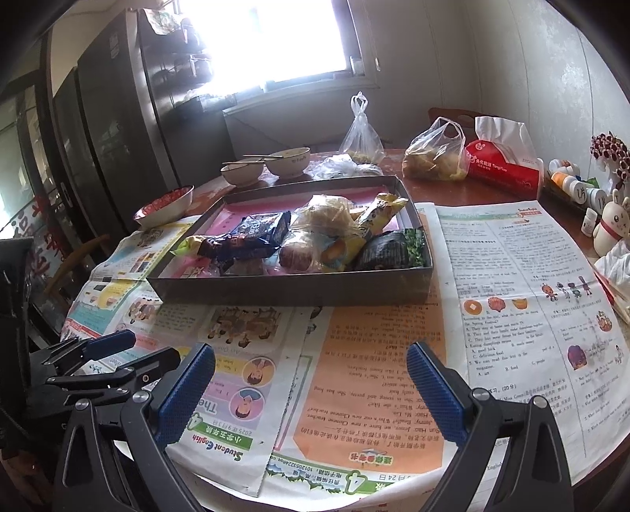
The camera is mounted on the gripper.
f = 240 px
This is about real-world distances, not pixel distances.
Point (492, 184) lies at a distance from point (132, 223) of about 148.4cm.
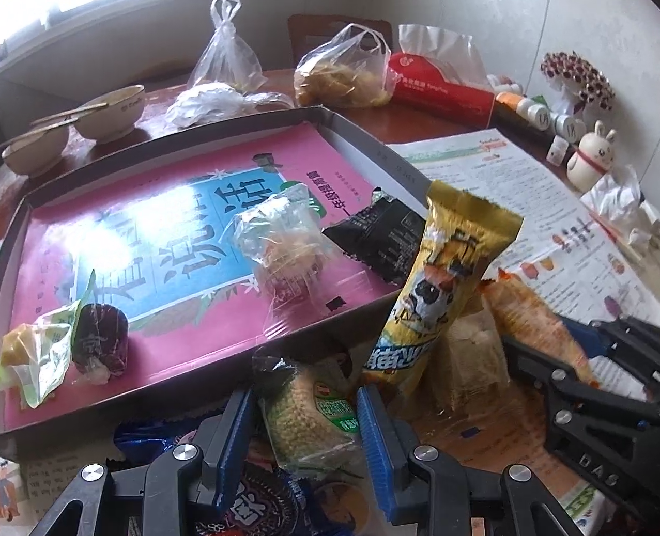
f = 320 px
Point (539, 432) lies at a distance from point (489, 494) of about 11.2cm.
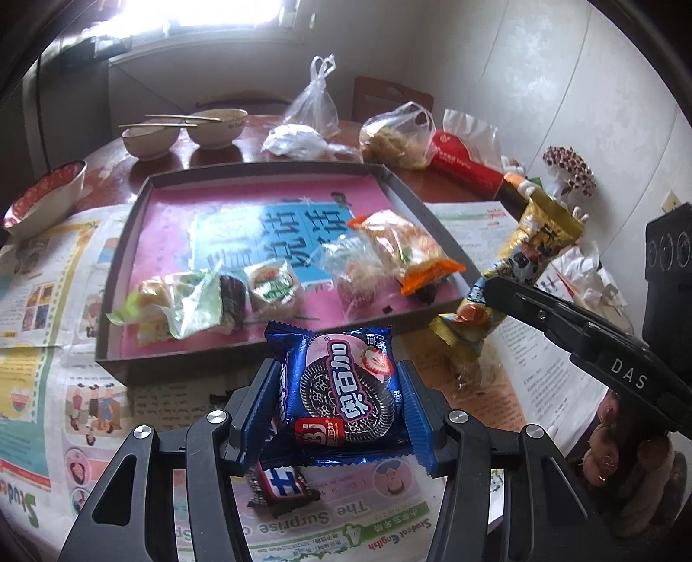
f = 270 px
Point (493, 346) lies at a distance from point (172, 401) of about 27.3cm.
